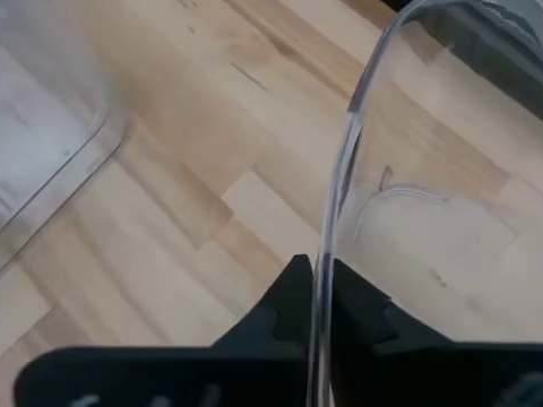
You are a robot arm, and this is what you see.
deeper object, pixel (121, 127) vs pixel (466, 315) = Pixel (121, 127).
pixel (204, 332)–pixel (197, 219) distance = 56 millimetres.
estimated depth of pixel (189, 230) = 188 millimetres.
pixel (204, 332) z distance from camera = 174 millimetres.
